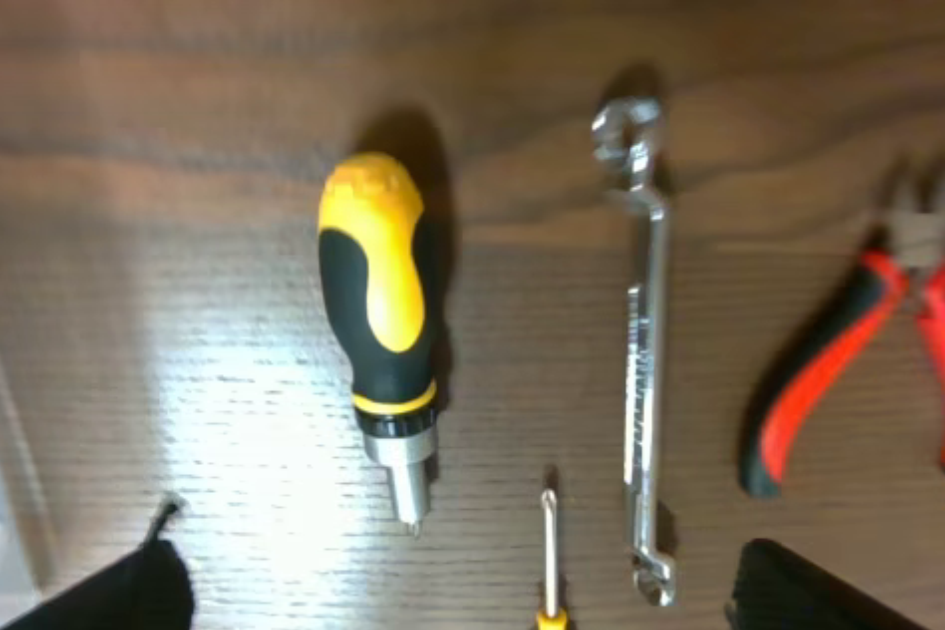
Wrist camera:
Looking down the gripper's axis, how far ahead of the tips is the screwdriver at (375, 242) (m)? 0.081
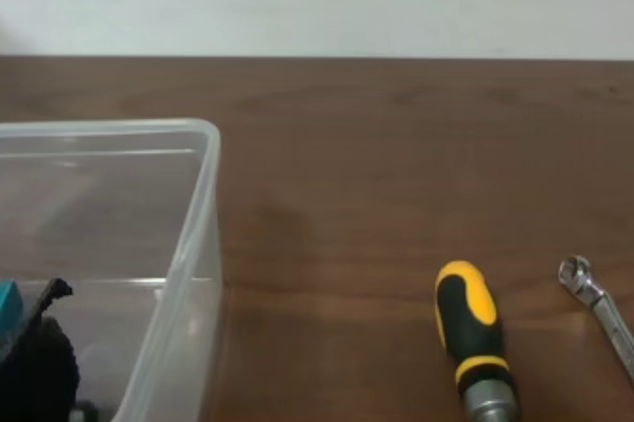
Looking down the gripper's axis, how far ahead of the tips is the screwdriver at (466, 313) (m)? 0.157
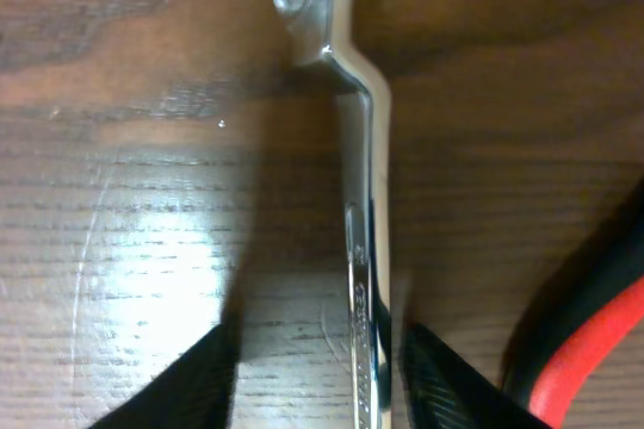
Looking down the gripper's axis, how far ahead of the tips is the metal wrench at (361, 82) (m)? 0.010
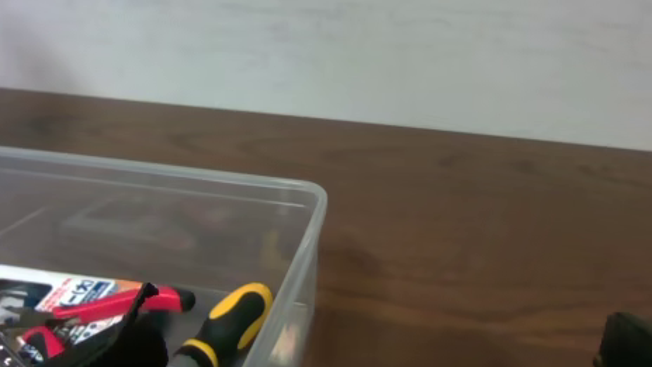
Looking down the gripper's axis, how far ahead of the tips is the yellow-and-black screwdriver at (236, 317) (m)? 0.150
